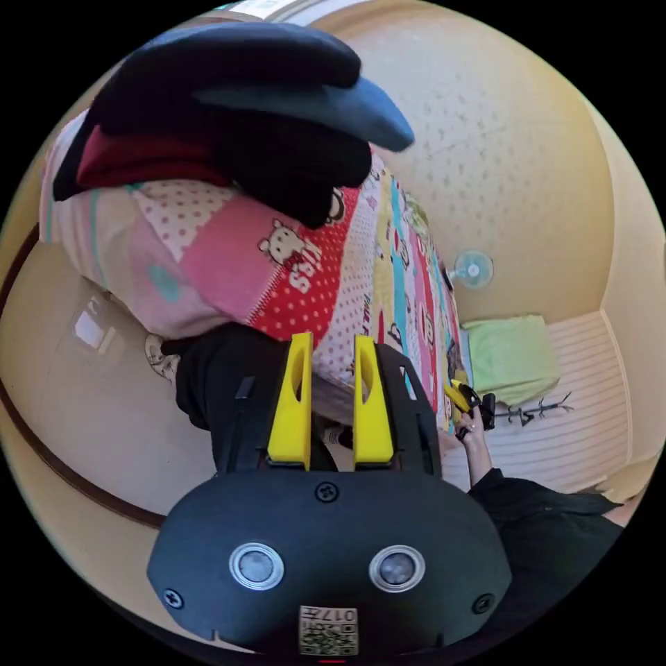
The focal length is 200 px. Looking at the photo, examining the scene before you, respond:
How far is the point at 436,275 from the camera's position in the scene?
1400 millimetres

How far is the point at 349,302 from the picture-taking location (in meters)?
0.448

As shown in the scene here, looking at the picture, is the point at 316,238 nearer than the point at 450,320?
Yes

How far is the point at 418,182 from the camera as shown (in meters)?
1.339

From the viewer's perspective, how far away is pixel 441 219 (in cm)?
154.8

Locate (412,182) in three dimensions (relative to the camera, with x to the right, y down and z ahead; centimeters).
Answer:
(70.5, -142.7, 135.9)

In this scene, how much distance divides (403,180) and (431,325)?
4.654ft

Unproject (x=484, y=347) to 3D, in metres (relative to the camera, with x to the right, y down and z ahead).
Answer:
(1.976, 0.100, 2.148)

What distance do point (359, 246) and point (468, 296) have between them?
2.248 m

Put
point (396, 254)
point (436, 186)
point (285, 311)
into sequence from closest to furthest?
point (285, 311)
point (396, 254)
point (436, 186)

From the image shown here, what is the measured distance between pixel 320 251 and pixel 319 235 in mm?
49

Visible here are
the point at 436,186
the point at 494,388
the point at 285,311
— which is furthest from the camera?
the point at 494,388

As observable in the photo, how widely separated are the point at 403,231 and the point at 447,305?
81.7cm

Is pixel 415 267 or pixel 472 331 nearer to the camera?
pixel 415 267

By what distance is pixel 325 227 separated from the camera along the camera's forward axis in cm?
44.7

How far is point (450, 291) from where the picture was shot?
71.04 inches

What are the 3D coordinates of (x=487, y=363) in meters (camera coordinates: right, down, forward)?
(1.952, 0.291, 2.056)

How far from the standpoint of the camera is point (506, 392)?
1835 millimetres

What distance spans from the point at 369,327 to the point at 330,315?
0.465 ft

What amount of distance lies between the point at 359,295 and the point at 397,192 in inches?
54.69

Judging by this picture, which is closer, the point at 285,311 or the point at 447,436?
the point at 285,311

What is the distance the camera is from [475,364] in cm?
215.9

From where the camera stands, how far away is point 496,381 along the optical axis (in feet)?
6.257
